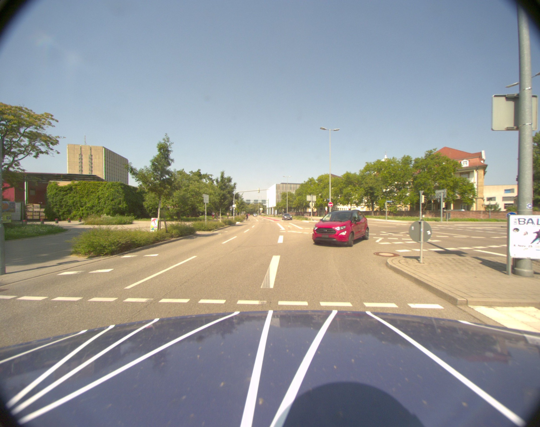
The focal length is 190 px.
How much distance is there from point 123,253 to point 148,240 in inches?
45.3

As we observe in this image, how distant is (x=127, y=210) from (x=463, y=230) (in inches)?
1587

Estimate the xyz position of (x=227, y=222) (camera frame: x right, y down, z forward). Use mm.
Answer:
(-5530, 906, 24074)

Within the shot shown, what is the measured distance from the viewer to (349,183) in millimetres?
70976

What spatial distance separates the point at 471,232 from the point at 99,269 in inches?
835

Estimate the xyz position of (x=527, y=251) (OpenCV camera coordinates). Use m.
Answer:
(5.13, 0.71, 3.79)

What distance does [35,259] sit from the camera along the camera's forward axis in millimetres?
6949

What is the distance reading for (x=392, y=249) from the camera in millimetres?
8313

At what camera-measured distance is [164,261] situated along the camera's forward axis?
22.6 feet

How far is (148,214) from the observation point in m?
33.3

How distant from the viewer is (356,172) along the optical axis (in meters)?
66.8

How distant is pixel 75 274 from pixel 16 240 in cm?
826

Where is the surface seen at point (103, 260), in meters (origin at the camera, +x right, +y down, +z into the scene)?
(-6.21, 1.66, 7.02)

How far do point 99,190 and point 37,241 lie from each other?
2316 centimetres

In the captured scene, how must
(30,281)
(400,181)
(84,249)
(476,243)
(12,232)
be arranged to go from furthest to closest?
(400,181), (12,232), (476,243), (84,249), (30,281)

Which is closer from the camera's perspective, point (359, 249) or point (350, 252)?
point (350, 252)

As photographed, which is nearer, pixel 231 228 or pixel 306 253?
pixel 306 253

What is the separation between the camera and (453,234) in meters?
12.8

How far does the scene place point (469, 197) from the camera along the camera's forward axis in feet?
178

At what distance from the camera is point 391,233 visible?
14.2 m

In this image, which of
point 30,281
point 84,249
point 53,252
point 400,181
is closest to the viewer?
point 30,281

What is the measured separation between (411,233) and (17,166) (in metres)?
49.4

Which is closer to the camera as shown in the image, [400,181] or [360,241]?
[360,241]
